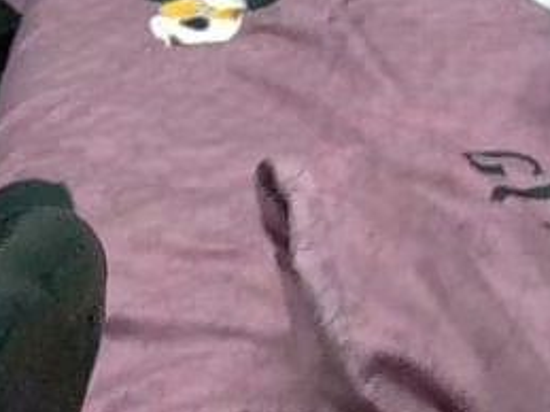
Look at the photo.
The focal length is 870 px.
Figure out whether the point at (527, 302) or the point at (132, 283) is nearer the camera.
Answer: the point at (527, 302)
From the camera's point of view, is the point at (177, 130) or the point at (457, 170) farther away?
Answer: the point at (177, 130)
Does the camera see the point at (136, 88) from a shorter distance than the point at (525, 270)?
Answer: no
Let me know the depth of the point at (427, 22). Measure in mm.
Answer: around 636 mm
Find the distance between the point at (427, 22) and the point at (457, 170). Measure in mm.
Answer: around 207 mm
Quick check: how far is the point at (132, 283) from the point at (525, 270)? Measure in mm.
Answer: around 195 mm
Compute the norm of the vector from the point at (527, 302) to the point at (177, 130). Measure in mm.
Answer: around 308 mm
